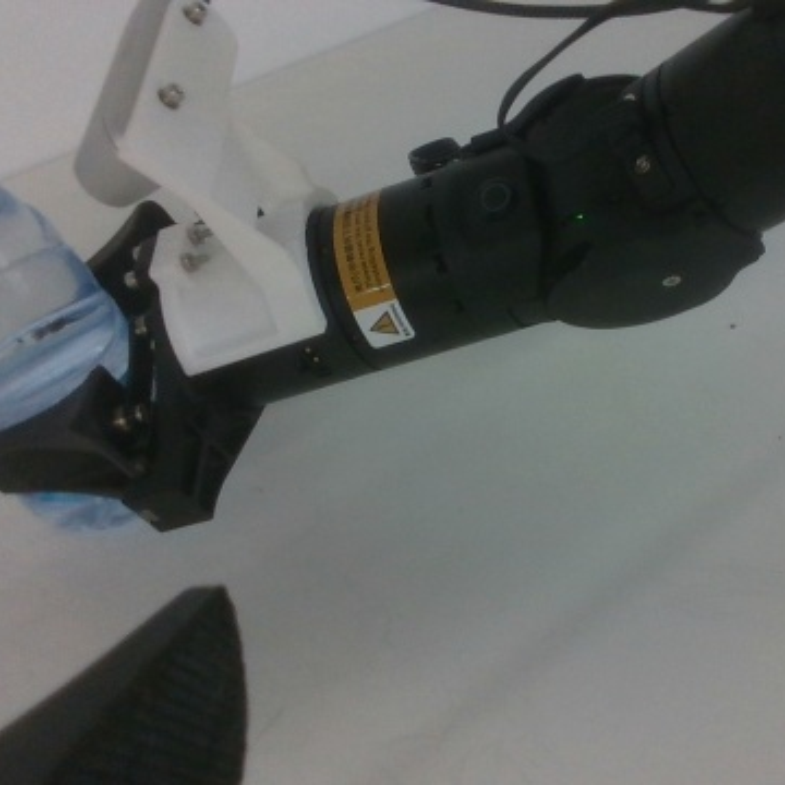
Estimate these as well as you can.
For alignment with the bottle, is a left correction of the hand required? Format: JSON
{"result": true}
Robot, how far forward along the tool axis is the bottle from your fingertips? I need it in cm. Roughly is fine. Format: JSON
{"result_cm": 19}
